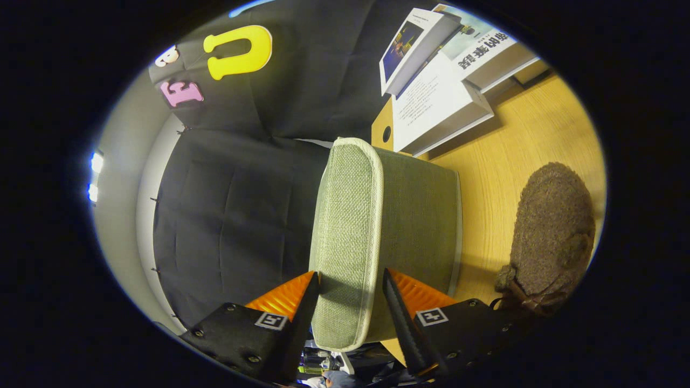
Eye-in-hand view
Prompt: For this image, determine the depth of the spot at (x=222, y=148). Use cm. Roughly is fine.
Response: It's about 89 centimeters away.

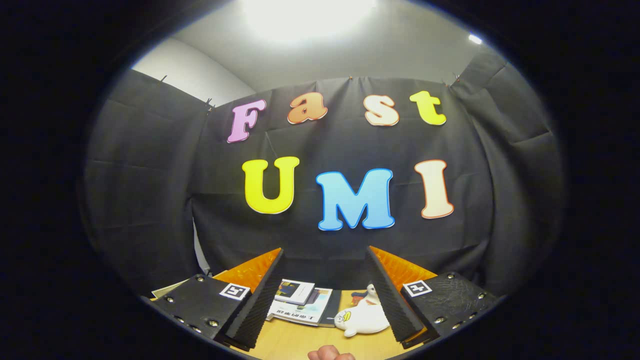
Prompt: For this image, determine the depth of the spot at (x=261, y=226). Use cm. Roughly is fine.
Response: It's about 78 centimeters away.

